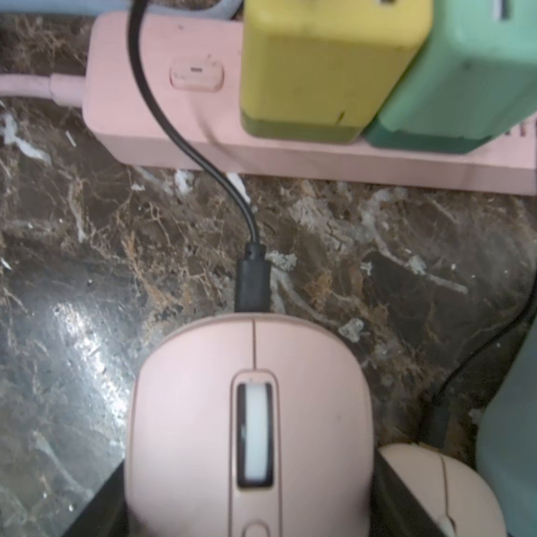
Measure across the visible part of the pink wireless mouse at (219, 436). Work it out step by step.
True span ≈ 5.6 cm
Endpoints: (127, 436), (373, 436)
Span in pixels = 373 − 127 = 246 px
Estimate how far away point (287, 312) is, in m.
0.13
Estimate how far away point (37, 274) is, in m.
0.13
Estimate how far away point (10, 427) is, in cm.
11.9
